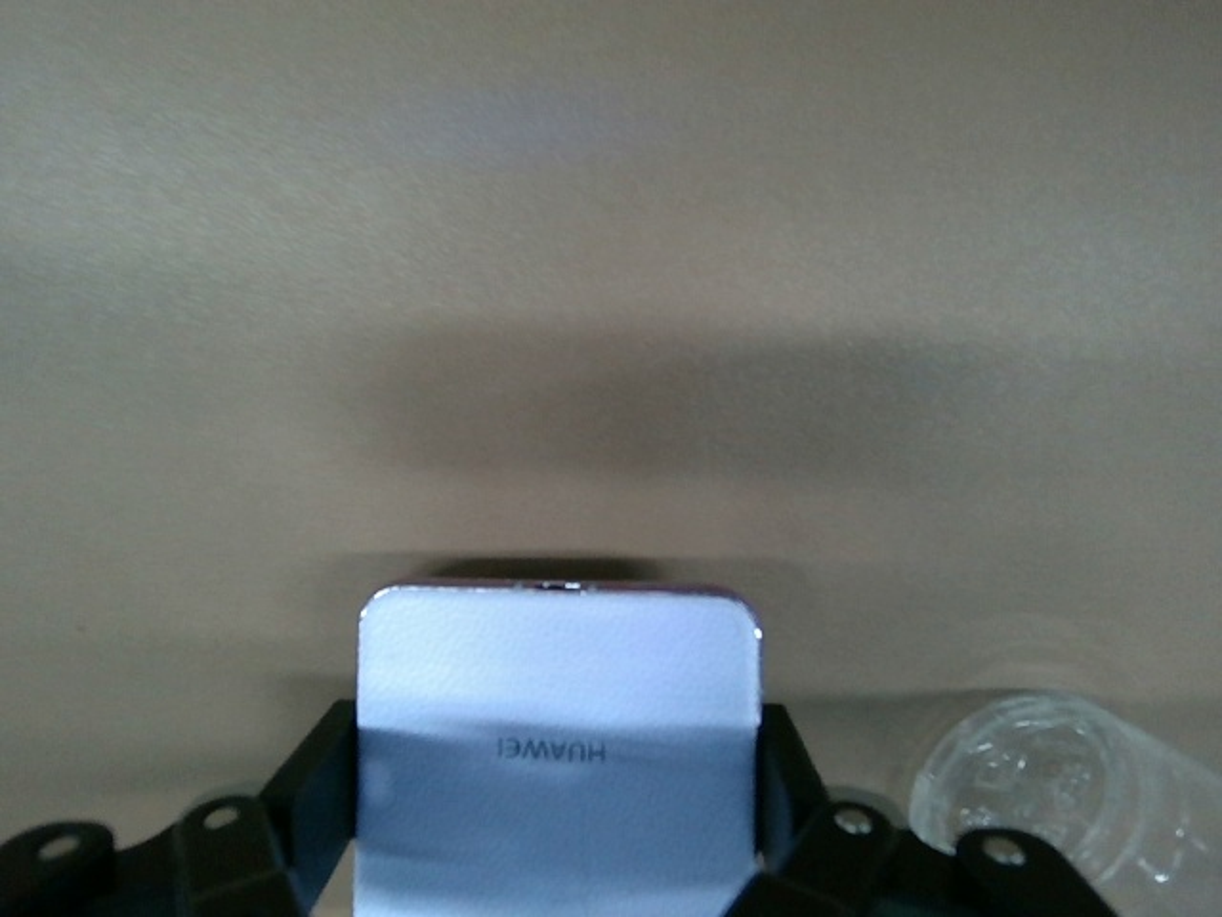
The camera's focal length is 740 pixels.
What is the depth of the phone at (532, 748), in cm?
13.3
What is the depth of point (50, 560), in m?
0.153
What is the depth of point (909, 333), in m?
0.162
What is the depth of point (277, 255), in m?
0.145
